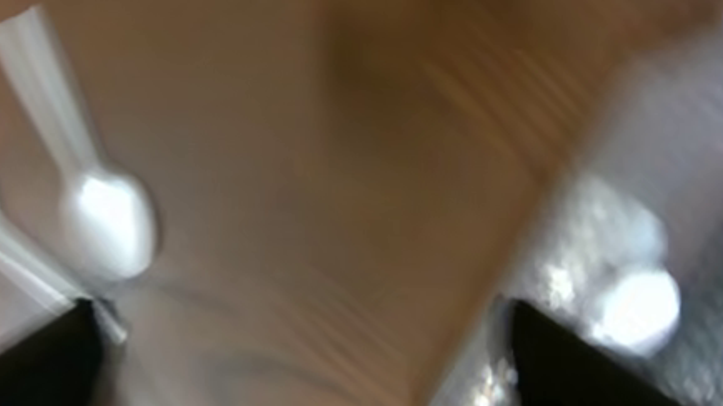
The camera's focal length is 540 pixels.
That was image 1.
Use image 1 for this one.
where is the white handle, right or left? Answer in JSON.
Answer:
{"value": "left"}
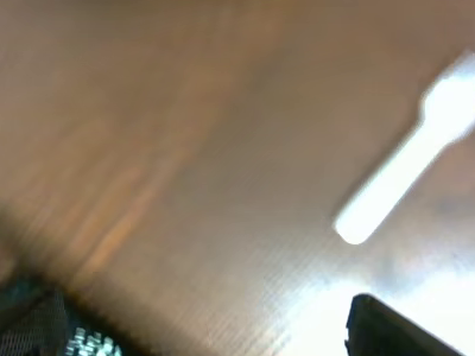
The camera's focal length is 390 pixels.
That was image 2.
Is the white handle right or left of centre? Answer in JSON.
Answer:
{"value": "right"}
